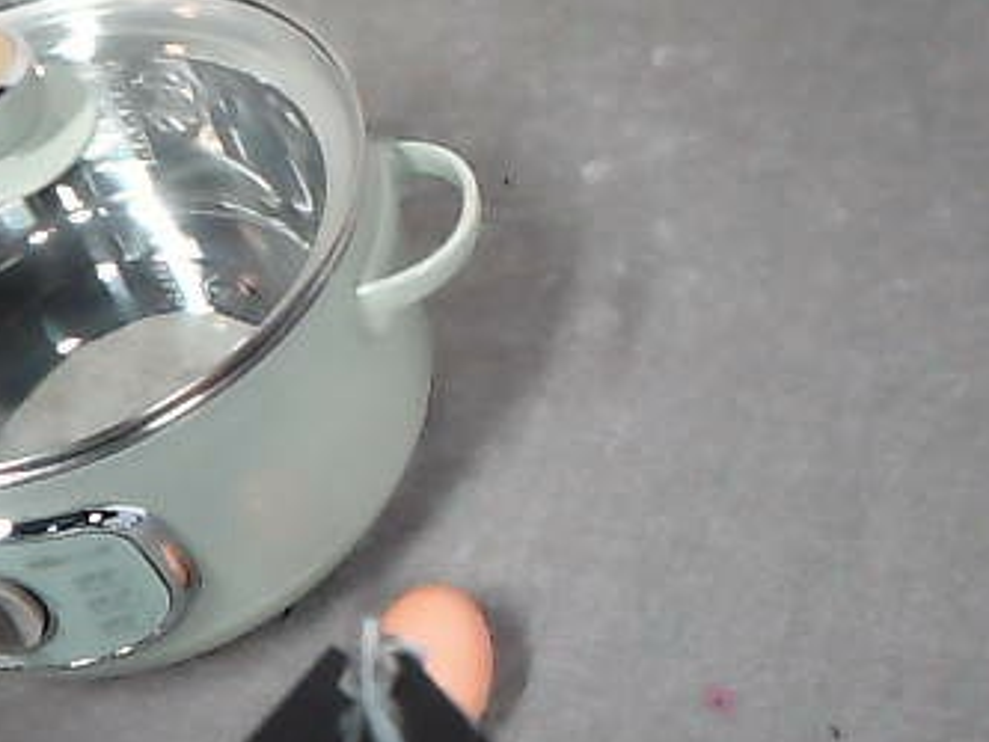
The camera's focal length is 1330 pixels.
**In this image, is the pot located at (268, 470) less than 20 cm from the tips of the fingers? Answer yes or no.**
No.

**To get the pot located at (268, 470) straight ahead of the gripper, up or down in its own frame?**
In the tool frame, pointing straight at the pot located at (268, 470) requires the gripper to move down.

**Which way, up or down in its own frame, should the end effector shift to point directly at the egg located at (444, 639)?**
To aim directly at the egg located at (444, 639), the end effector must shift, in its own frame, down.

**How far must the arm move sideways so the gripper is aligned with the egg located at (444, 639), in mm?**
21 mm to the right to line up with the egg located at (444, 639).

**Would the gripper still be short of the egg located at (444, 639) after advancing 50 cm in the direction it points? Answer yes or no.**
No.

